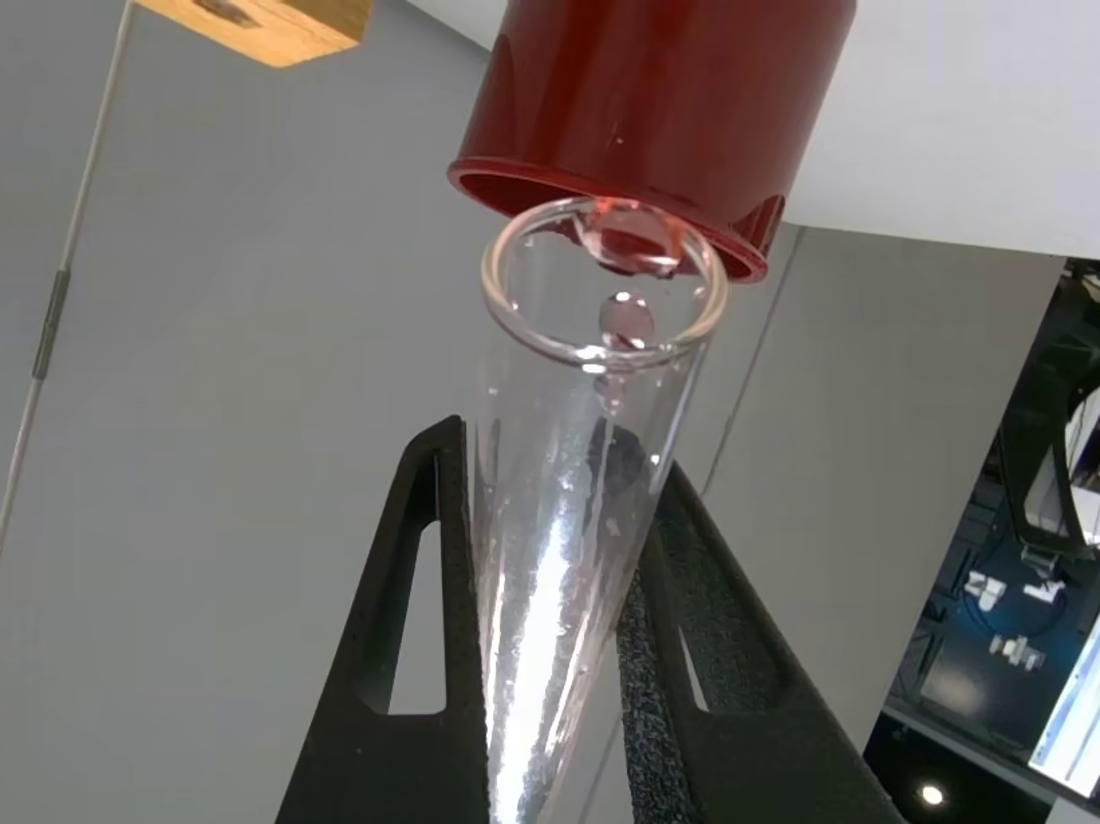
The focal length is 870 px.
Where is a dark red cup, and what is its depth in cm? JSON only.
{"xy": [649, 95], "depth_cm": 17.6}
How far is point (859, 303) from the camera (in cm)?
62.9
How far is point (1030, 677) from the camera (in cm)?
219.0
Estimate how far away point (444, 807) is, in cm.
7.2
